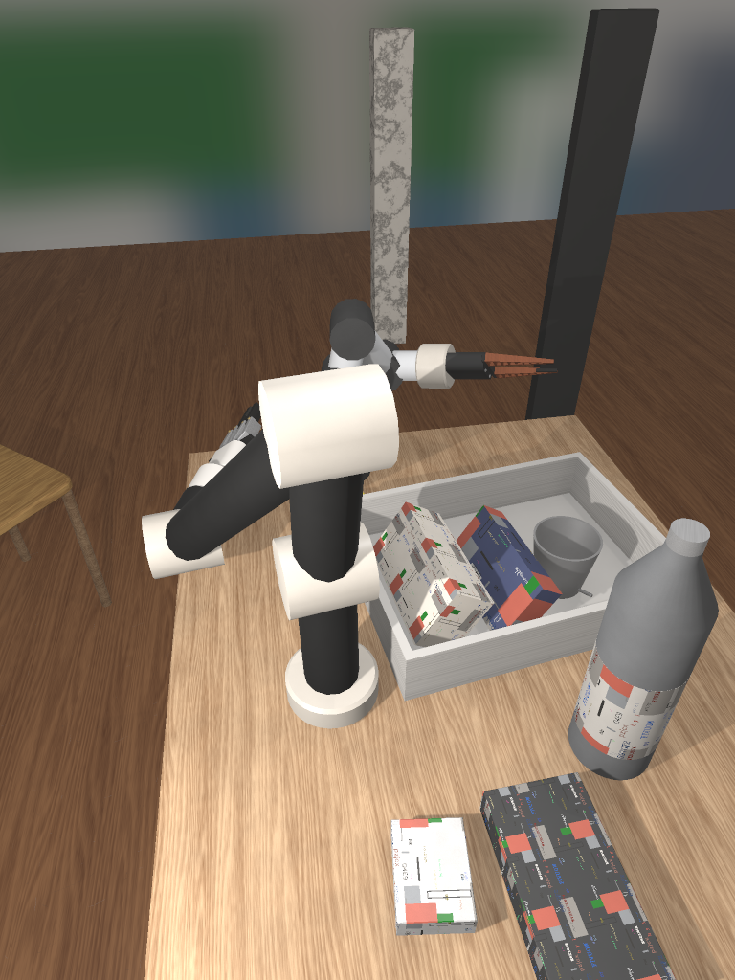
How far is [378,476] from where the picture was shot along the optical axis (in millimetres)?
1126

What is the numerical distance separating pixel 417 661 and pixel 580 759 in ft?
0.659

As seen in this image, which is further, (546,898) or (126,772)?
(126,772)

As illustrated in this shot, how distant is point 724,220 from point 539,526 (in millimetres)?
5292

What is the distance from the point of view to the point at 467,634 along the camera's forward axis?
33.34 inches

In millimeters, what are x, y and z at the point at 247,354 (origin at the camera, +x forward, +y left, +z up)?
(3301, 602, 678)

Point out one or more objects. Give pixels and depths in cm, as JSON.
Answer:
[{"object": "cup", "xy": [567, 545], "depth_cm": 92.0}, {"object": "bottle", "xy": [644, 654], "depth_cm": 57.7}]

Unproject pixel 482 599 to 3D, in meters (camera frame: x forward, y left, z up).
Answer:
(0.780, -0.137, -0.130)

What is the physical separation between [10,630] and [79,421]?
3.804ft

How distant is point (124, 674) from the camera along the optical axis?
1.777 metres

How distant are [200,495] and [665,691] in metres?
0.491

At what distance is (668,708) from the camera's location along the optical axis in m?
0.623

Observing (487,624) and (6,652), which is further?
(6,652)

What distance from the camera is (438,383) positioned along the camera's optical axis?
1.077 metres

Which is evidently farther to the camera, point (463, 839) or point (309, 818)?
point (309, 818)

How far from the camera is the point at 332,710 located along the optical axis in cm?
72.5

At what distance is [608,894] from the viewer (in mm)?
575

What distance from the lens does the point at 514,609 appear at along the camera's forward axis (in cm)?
80.4
